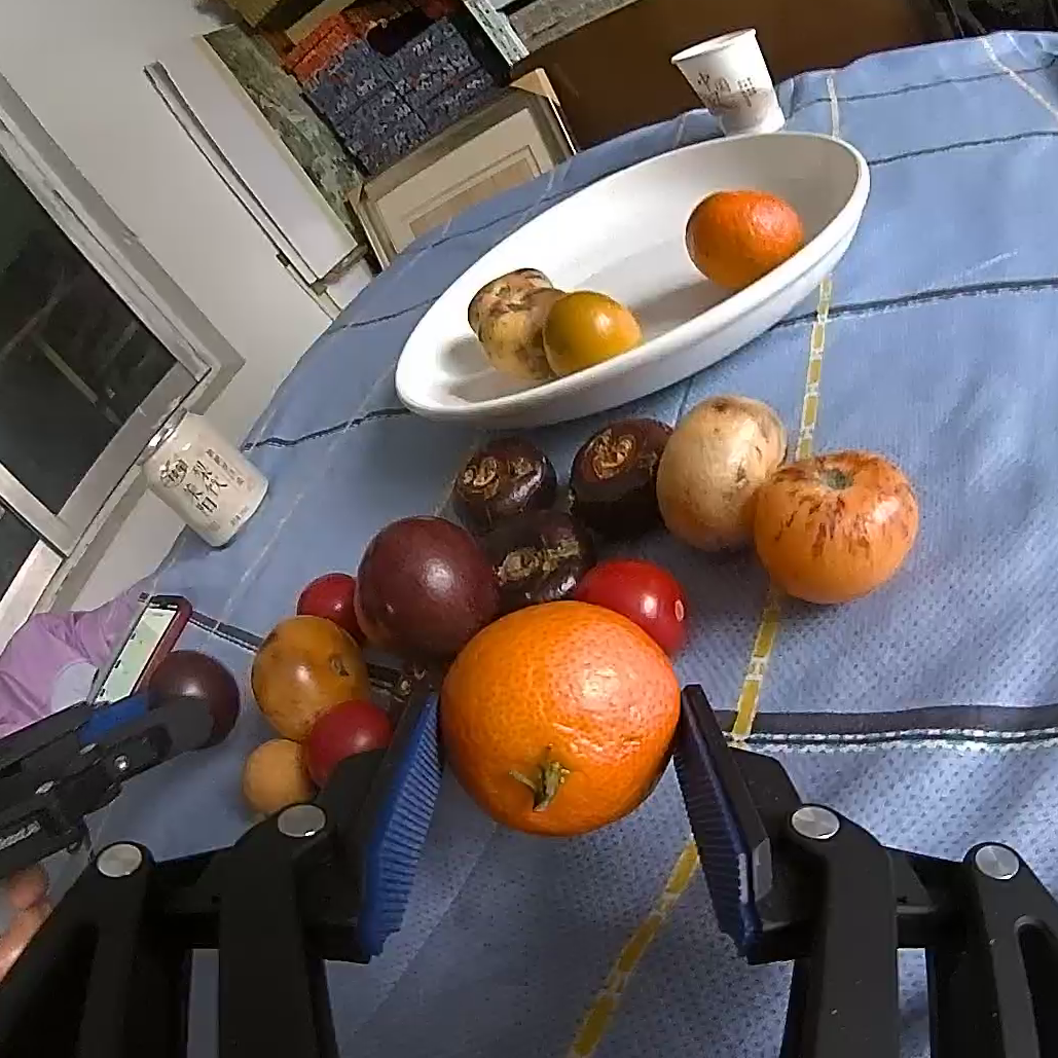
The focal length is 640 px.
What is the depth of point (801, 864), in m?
0.071
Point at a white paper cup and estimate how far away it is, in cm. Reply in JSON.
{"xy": [725, 70], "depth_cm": 36.7}
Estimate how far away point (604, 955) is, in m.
0.116
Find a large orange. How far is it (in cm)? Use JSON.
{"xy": [559, 701], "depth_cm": 10.4}
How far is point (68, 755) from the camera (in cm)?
19.7
